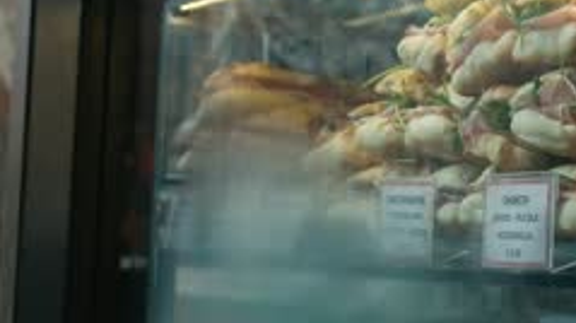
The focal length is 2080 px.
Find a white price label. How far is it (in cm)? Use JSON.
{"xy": [519, 220], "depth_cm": 156.1}
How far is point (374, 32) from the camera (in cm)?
184.0
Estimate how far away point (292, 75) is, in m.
1.902
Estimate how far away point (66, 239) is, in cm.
180.5
